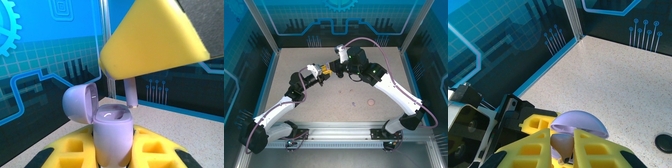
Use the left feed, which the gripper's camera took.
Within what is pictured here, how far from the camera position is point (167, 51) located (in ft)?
0.16

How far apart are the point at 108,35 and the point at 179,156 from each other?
833 mm

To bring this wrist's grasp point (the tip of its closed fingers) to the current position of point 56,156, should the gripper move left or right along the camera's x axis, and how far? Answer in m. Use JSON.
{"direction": "left", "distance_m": 0.026}

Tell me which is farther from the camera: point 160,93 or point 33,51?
point 160,93

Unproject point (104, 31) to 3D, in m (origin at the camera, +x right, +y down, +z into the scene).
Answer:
(-0.045, -0.315, 0.821)

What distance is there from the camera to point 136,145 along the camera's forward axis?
0.07 meters

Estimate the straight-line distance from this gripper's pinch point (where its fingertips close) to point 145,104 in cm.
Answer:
74.7

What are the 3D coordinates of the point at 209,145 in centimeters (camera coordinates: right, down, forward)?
(34.3, 21.9, 47.6)

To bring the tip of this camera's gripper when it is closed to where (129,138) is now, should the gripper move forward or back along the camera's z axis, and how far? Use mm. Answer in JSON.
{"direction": "back", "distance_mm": 29}

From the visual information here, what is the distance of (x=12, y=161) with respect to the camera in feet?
1.60

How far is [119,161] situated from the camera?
0.200 ft

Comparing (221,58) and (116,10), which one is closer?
(221,58)

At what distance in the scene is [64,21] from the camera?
0.61 metres

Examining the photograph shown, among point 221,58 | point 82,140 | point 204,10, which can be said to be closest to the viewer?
point 204,10

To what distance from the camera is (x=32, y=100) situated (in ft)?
1.77

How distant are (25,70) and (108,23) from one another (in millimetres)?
528

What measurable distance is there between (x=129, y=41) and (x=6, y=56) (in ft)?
1.80

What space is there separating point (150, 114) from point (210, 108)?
0.937ft

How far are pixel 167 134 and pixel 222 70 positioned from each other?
36.2 centimetres

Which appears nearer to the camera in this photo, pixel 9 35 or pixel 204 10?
pixel 204 10

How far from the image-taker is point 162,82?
2.456 ft

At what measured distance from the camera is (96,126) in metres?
0.06

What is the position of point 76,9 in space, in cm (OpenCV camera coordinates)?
(-17.4, -36.3, 66.1)

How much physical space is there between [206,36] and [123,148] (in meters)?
0.06

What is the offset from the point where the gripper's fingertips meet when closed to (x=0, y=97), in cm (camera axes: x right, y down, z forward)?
(-37.6, 1.2, 36.2)

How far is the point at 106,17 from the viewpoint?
0.79m

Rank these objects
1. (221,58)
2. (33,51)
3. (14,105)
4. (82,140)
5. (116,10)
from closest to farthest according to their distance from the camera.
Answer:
(82,140), (14,105), (33,51), (221,58), (116,10)
